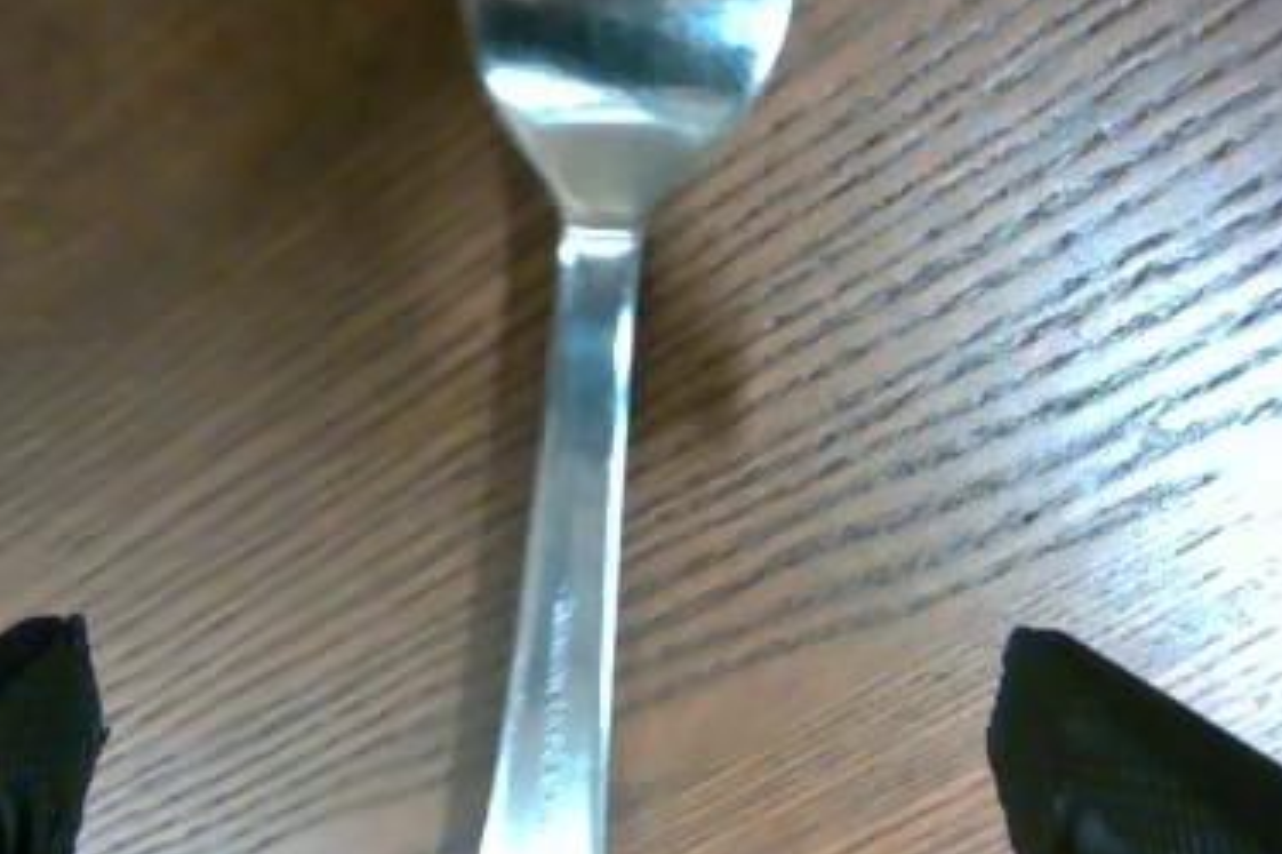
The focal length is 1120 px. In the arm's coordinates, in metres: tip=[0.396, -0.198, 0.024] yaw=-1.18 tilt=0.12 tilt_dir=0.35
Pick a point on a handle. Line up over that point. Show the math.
Handle: at (563, 787)
Going straight down, the gripper lands at: (533, 517)
Gap right in the picture ≈ 0.004 m
Gap up in the picture ≈ -0.033 m
Picture right, in the arm's axes = (cos(yaw), sin(yaw)) = (cos(-1.18), sin(-1.18)) = (0.381, -0.925)
Picture up, in the arm's axes = (-sin(yaw), cos(yaw)) = (0.925, 0.381)
Move = gap right · picture right + gap up · picture up = 0.004 · (0.381, -0.925) + (-0.033) · (0.925, 0.381) = (-0.029, -0.016) m
New position = tip + move = (0.396, -0.198) + (-0.029, -0.016) = (0.367, -0.214) m
Distance to move = √((-0.029)² + (-0.016)²) = 0.033 m
Already lined up (within 0.02 m)? 0.033 ≥ 0.02, so no
